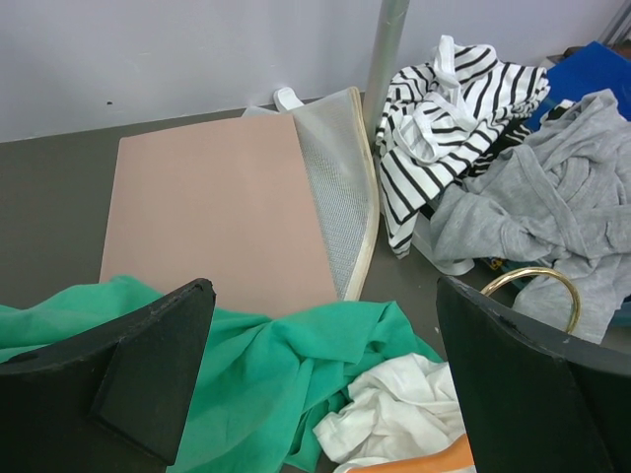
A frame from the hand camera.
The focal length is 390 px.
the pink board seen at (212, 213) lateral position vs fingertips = left by 13 centimeters
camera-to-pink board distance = 45 centimeters
